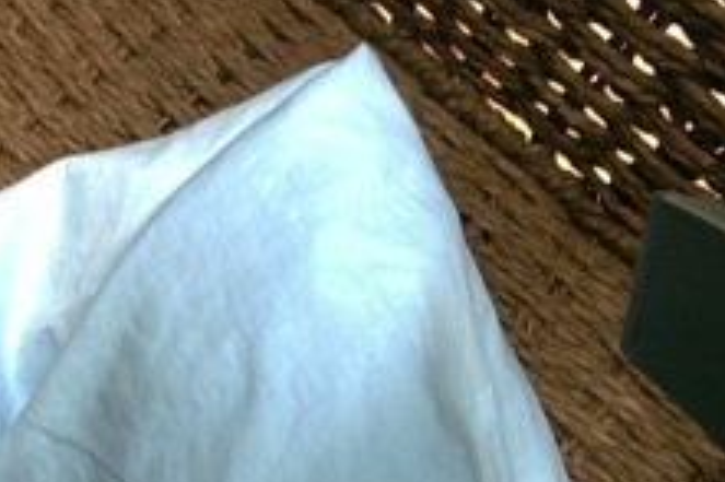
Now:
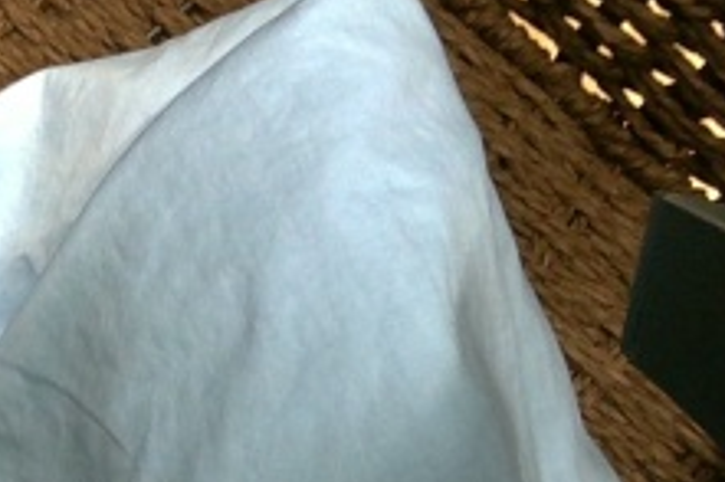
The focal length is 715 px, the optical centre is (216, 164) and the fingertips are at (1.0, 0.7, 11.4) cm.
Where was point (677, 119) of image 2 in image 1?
[641, 194]
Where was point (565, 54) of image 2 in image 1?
[538, 135]
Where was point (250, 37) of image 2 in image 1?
[249, 129]
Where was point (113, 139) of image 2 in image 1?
[127, 221]
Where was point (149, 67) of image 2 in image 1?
[159, 155]
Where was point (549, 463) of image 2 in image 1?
out of view
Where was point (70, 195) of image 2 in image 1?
[89, 272]
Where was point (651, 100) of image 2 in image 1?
[617, 176]
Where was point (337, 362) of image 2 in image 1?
[327, 416]
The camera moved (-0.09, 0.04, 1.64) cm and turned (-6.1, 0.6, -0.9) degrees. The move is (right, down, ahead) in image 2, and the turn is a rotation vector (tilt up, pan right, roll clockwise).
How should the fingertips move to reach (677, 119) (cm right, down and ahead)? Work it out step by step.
Match in image 1: (641, 194)
Lens distortion: small
Corrected for the turn = (641, 194) rotated by (6.1, -0.6, 0.9) degrees = (631, 124)
Disparity in x = 631 - 677 = -46 px
Pixels from centre = 631 - 216 = 415 px
Depth = (focal length · move right - pixels from centre · move ahead) / disparity = (715 · (-0.09) - 415 · 1.64) / (-46) = (-64.35 - 680.6) / (-46) = -744.95 / (-46) = 16.2 cm
Right of the camera = (x - centre x) · depth / focal length = (677 - 216) · 16.2 / 715 = 10.4 cm
Down from the camera = (y - centre y) · depth / focal length = (119 - 164) · 16.2 / 715 = -1.0 cm
Offset = (right, down, depth) - fingertips = (10.4, -1.0, 16.2) - (1.0, 0.7, 11.4) = (9.4, -1.7, 4.8) cm
Would the fingertips close on that exact spot? no
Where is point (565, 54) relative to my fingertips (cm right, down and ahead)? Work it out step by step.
Match in image 1: (538, 135)
Lens distortion: small
Corrected for the turn = (538, 135) rotated by (6.1, -0.6, 0.9) degrees = (533, 64)
Disparity in x = 533 - 565 = -32 px
Pixels from centre = 533 - 216 = 317 px
Depth = (focal length · move right - pixels from centre · move ahead) / disparity = (715 · (-0.09) - 317 · 1.64) / (-32) = (-64.35 - 519.88) / (-32) = -584.23 / (-32) = 18.3 cm
Right of the camera = (x - centre x) · depth / focal length = (565 - 216) · 18.3 / 715 = 8.9 cm
Down from the camera = (y - centre y) · depth / focal length = (54 - 164) · 18.3 / 715 = -2.8 cm
Offset = (right, down, depth) - fingertips = (8.9, -2.8, 18.3) - (1.0, 0.7, 11.4) = (7.9, -3.5, 6.9) cm
Would the fingertips close on that exact spot? no
